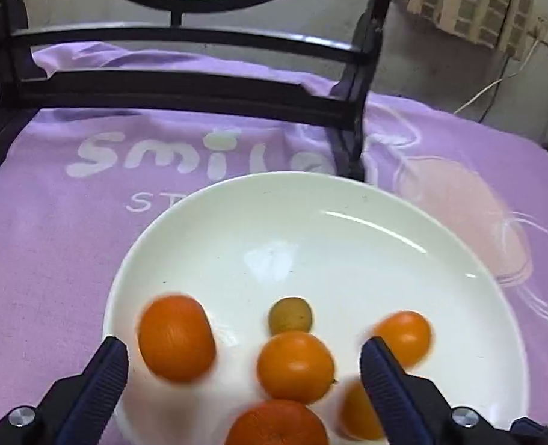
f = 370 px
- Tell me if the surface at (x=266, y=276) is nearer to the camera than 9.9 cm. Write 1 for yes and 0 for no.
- 0
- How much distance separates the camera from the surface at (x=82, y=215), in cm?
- Its depth is about 24.3 cm.
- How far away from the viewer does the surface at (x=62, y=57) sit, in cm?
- 39.6 cm from the camera.
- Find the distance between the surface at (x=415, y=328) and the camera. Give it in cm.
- Roughly 19.1 cm.
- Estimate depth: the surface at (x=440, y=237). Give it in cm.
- I'd estimate 26.3 cm.
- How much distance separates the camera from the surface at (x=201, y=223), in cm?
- About 23.5 cm.
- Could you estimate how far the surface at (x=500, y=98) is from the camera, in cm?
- It's roughly 95.7 cm from the lens.
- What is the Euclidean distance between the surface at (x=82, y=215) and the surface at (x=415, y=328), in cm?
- roughly 23.4 cm
